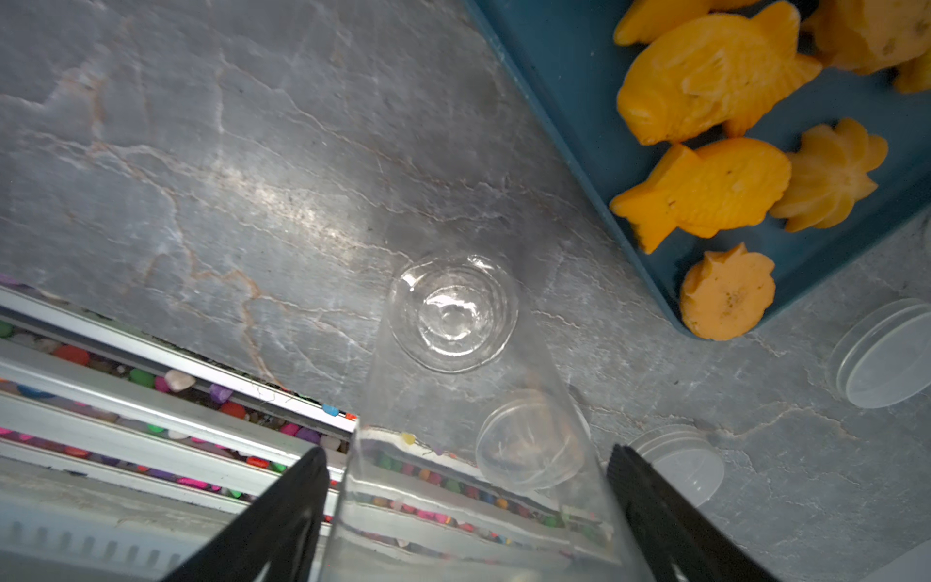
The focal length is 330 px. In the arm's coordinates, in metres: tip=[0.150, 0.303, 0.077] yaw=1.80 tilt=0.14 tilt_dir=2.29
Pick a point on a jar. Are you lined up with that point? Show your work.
Jar: at (454, 311)
Where the gripper would land: (453, 338)
Gap right in the image ≈ 0.001 m
Gap up in the image ≈ 0.013 m
Image right, in the arm's axes = (cos(yaw), sin(yaw)) = (cos(1.80), sin(1.80)) = (-0.227, 0.974)
Image up, in the arm's axes = (-sin(yaw), cos(yaw)) = (-0.974, -0.227)
Move = gap right × image right + gap up × image up = 0.001 × (-0.227, 0.974) + 0.013 × (-0.974, -0.227) = (-0.013, -0.002) m
New position = tip + move = (0.150, 0.303) + (-0.013, -0.002) = (0.137, 0.301) m
Length of the move = √((-0.013)² + (-0.002)²) = 0.013 m
Lined up (within 0.02 m)? 0.013 < 0.02, so yes
